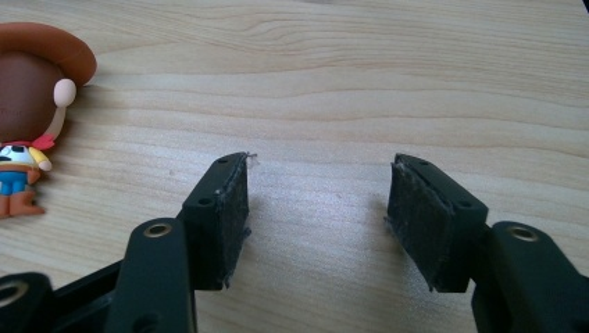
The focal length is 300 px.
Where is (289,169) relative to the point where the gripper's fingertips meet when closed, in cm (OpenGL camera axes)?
(-1.0, 0.5, -0.4)

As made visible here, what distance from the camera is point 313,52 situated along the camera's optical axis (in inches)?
5.89

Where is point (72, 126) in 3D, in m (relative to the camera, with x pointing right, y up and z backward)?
(-0.093, 0.017, -0.127)

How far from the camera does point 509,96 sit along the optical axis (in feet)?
0.445

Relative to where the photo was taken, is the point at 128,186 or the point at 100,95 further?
the point at 100,95

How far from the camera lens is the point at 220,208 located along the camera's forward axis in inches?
2.68

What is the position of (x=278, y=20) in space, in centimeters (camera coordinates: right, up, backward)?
(-0.8, 7.9, -16.2)

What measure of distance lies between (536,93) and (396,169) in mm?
100

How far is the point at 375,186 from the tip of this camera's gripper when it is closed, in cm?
2.2

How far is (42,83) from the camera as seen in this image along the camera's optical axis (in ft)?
0.358

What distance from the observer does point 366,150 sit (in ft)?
0.397

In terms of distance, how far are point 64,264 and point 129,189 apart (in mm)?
31

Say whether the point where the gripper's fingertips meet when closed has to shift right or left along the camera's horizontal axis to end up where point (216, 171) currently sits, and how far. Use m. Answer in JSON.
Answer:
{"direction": "left", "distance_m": 0.030}

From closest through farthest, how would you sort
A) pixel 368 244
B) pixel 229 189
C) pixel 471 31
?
pixel 229 189
pixel 368 244
pixel 471 31

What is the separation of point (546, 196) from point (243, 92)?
128 millimetres

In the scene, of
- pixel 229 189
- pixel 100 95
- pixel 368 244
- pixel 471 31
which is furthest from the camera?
pixel 471 31

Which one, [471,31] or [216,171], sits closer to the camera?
[216,171]

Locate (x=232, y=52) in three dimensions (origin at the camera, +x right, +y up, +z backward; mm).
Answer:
(-30, 57, -149)

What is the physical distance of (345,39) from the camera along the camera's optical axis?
0.506ft

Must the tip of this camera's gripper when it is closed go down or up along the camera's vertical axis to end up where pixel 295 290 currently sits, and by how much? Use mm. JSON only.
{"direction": "down", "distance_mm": 33}

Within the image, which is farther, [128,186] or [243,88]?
[243,88]

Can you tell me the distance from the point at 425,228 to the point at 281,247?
4.8 centimetres

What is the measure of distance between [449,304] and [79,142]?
0.489ft

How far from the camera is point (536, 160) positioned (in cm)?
11.9

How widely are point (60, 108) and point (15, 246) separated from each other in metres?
0.051

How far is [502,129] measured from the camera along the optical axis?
0.415 feet

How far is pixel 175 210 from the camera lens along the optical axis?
10.8cm
